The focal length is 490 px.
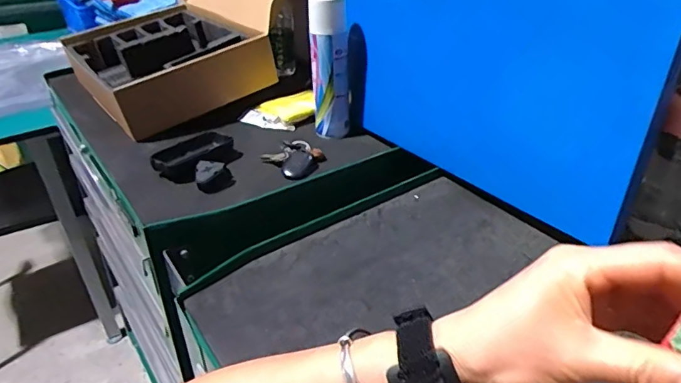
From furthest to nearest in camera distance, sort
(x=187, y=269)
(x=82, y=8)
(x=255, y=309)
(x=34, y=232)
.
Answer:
(x=34, y=232) → (x=82, y=8) → (x=187, y=269) → (x=255, y=309)

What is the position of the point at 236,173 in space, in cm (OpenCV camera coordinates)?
(-14.1, -2.4, 65.4)

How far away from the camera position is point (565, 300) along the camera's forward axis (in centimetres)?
23.3

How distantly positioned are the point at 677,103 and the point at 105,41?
1.00 m

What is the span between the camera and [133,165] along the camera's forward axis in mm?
658

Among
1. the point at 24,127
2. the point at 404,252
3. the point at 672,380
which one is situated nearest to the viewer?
the point at 672,380

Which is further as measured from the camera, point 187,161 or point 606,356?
point 187,161

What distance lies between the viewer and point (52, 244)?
229.4 cm

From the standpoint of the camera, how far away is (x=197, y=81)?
30.96 inches

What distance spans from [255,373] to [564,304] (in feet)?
0.60

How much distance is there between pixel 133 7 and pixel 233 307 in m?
1.37

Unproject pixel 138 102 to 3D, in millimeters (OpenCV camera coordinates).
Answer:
(-315, -139, 755)

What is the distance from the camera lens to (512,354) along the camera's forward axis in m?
0.24

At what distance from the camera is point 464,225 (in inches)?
20.68

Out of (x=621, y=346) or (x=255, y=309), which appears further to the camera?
(x=255, y=309)

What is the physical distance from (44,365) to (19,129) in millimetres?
836

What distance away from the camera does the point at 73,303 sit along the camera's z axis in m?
1.81

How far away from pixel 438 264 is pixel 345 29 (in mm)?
366

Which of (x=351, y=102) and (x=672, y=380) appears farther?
(x=351, y=102)

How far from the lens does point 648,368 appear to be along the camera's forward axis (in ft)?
0.69

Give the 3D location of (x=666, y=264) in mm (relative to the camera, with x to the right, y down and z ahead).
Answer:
(147, 33, 218)

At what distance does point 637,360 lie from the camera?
214 millimetres

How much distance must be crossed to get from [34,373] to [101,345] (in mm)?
224
